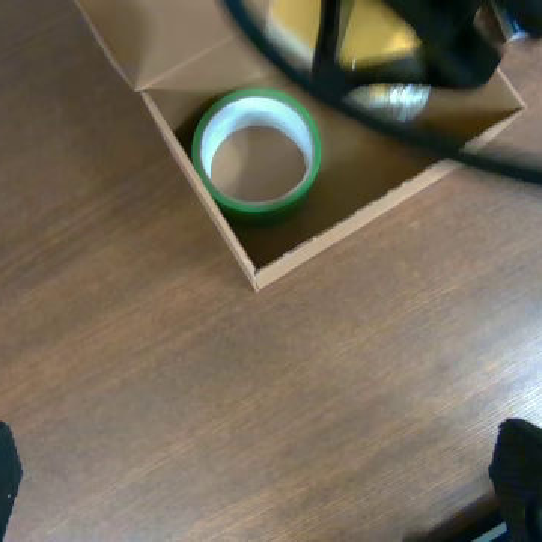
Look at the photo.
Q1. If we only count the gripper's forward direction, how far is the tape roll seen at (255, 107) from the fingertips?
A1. ~31 centimetres

